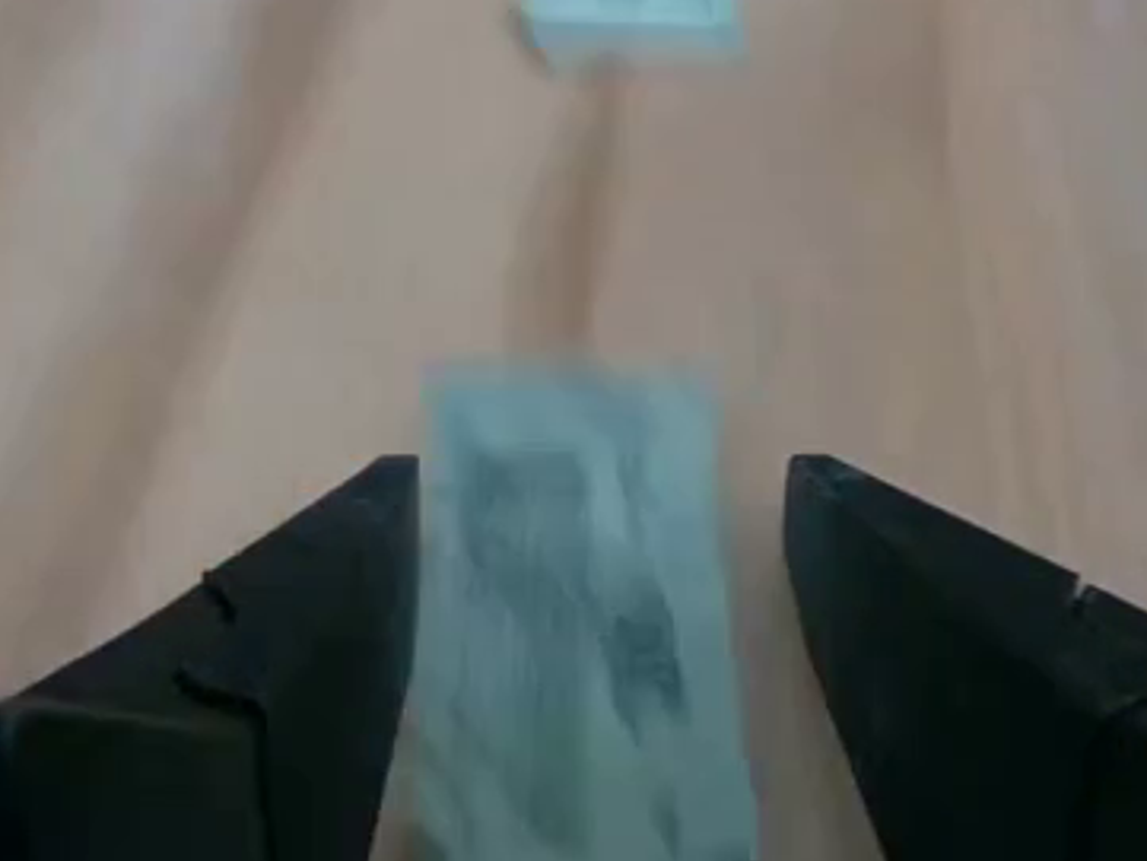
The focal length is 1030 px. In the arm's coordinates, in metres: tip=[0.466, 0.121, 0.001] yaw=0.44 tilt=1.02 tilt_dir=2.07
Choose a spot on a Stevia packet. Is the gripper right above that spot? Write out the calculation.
Stevia packet: pixel (573, 598)
Going straight down, the gripper lands at: (599, 521)
Error right in the image ≈ -0.003 m
Error up in the image ≈ -0.009 m
Image right, in the arm's axes = (cos(yaw), sin(yaw)) = (cos(0.44), sin(0.44)) = (0.905, 0.426)
Image up, in the arm's axes = (-sin(yaw), cos(yaw)) = (-0.426, 0.905)
Move = error right × image right + error up × image up = -0.003 × (0.905, 0.426) + (-0.009) × (-0.426, 0.905) = (0.001, -0.009) m
Target = tip + move = (0.466, 0.121) + (0.001, -0.009) = (0.467, 0.112) m
Length of the move = √(0.001² + (-0.009)²) = 0.009 m
Lined up (within 0.02 m)? 0.009 < 0.02, so yes
